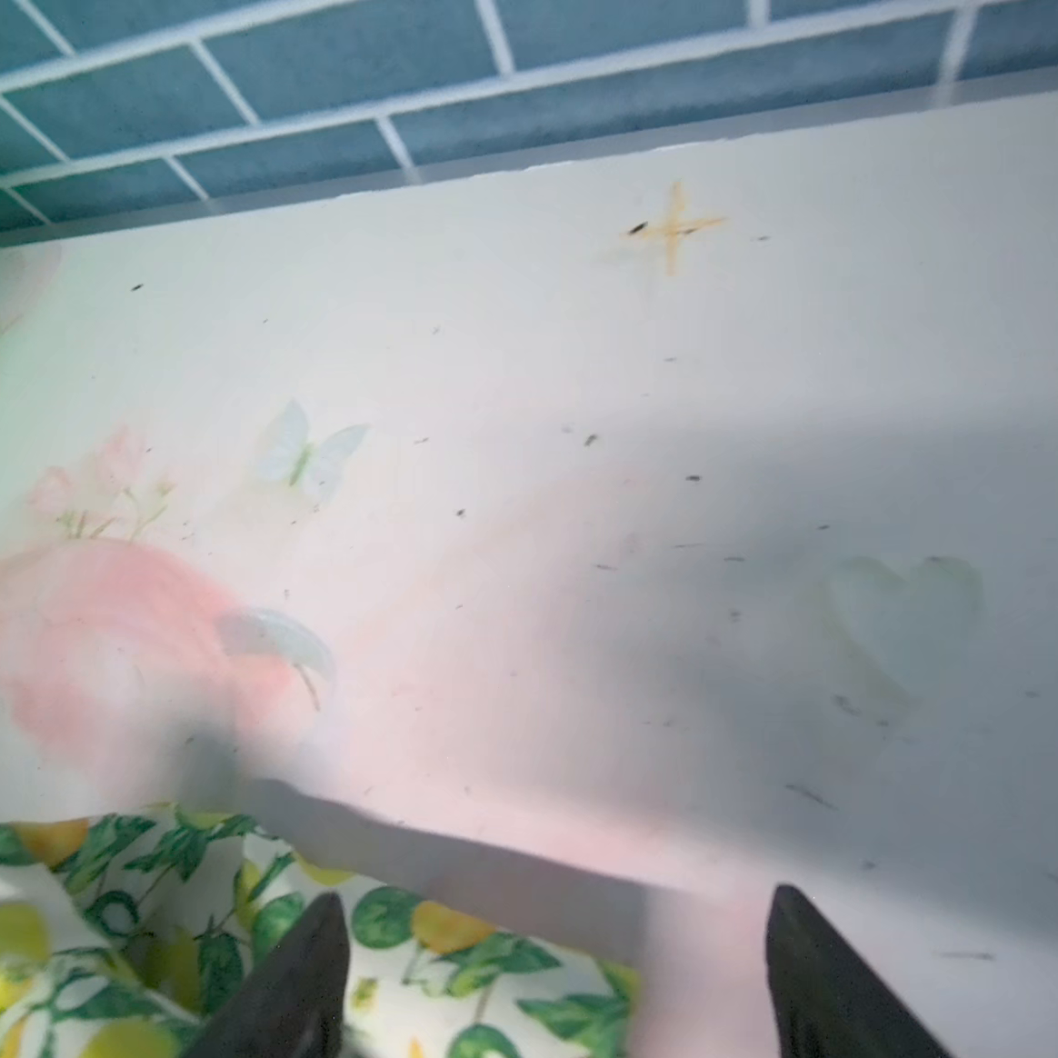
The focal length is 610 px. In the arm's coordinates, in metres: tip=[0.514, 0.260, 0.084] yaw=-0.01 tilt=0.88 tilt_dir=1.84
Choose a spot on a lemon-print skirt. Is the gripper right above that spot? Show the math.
Lemon-print skirt: pixel (110, 925)
Spot straight below the gripper: (622, 883)
Offset right in the image ≈ -0.125 m
Offset up in the image ≈ -0.009 m
Image right, in the arm's axes = (cos(yaw), sin(yaw)) = (cos(-0.01), sin(-0.01)) = (1.000, -0.010)
Image up, in the arm's axes = (-sin(yaw), cos(yaw)) = (0.010, 1.000)
Move = offset right · image right + offset up · image up = -0.125 · (1.000, -0.010) + (-0.009) · (0.010, 1.000) = (-0.125, -0.008) m
Target = tip + move = (0.514, 0.260) + (-0.125, -0.008) = (0.389, 0.252) m
Distance to move = √((-0.125)² + (-0.008)²) = 0.125 m
Lined up (within 0.02 m)? 0.125 ≥ 0.02, so no
